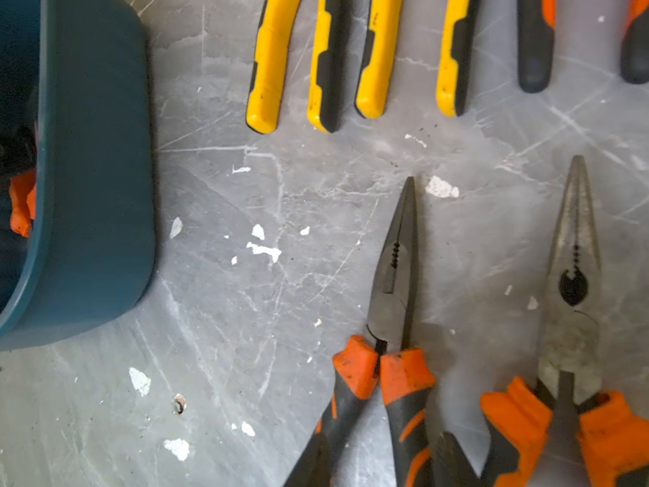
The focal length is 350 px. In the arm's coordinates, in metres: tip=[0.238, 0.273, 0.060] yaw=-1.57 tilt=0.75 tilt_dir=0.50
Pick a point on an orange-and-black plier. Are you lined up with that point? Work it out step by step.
Orange-and-black plier: pixel (376, 359)
Spot straight below the gripper: (416, 420)
Gap right in the image ≈ -0.017 m
Gap up in the image ≈ 0.019 m
Image right, in the arm's axes = (cos(yaw), sin(yaw)) = (cos(-1.57), sin(-1.57)) = (0.001, -1.000)
Image up, in the arm's axes = (-sin(yaw), cos(yaw)) = (1.000, 0.001)
Move = gap right * image right + gap up * image up = -0.017 * (0.001, -1.000) + 0.019 * (1.000, 0.001) = (0.019, 0.017) m
Goal = tip + move = (0.238, 0.273) + (0.019, 0.017) = (0.257, 0.290) m
Distance to move = sqrt(0.019^2 + 0.017^2) = 0.025 m
Lined up (within 0.02 m)? 0.025 >= 0.02, so no
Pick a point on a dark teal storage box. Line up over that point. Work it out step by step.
Dark teal storage box: pixel (31, 283)
Spot straight below the gripper: (416, 420)
Gap right in the image ≈ -0.161 m
Gap up in the image ≈ 0.047 m
Image right, in the arm's axes = (cos(yaw), sin(yaw)) = (cos(-1.57), sin(-1.57)) = (0.001, -1.000)
Image up, in the arm's axes = (-sin(yaw), cos(yaw)) = (1.000, 0.001)
Move = gap right * image right + gap up * image up = -0.161 * (0.001, -1.000) + 0.047 * (1.000, 0.001) = (0.047, 0.161) m
Goal = tip + move = (0.238, 0.273) + (0.047, 0.161) = (0.285, 0.434) m
Distance to move = sqrt(0.047^2 + 0.161^2) = 0.168 m
Already lined up (within 0.02 m)? 0.168 >= 0.02, so no
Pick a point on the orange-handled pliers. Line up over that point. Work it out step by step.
Orange-handled pliers: pixel (624, 442)
Spot straight below the gripper: (416, 420)
Gap right in the image ≈ 0.063 m
Gap up in the image ≈ 0.001 m
Image right, in the arm's axes = (cos(yaw), sin(yaw)) = (cos(-1.57), sin(-1.57)) = (0.001, -1.000)
Image up, in the arm's axes = (-sin(yaw), cos(yaw)) = (1.000, 0.001)
Move = gap right * image right + gap up * image up = 0.063 * (0.001, -1.000) + 0.001 * (1.000, 0.001) = (0.001, -0.063) m
Goal = tip + move = (0.238, 0.273) + (0.001, -0.063) = (0.239, 0.210) m
Distance to move = sqrt(0.001^2 + (-0.063)^2) = 0.063 m
Already lined up (within 0.02 m)? 0.063 >= 0.02, so no
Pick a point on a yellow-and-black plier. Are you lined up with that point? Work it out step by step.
Yellow-and-black plier: pixel (324, 111)
Spot straight below the gripper: (416, 420)
Gap right in the image ≈ -0.044 m
Gap up in the image ≈ 0.126 m
Image right, in the arm's axes = (cos(yaw), sin(yaw)) = (cos(-1.57), sin(-1.57)) = (0.001, -1.000)
Image up, in the arm's axes = (-sin(yaw), cos(yaw)) = (1.000, 0.001)
Move = gap right * image right + gap up * image up = -0.044 * (0.001, -1.000) + 0.126 * (1.000, 0.001) = (0.126, 0.044) m
Goal = tip + move = (0.238, 0.273) + (0.126, 0.044) = (0.364, 0.317) m
Distance to move = sqrt(0.126^2 + 0.044^2) = 0.133 m
Lined up (within 0.02 m)? 0.133 >= 0.02, so no
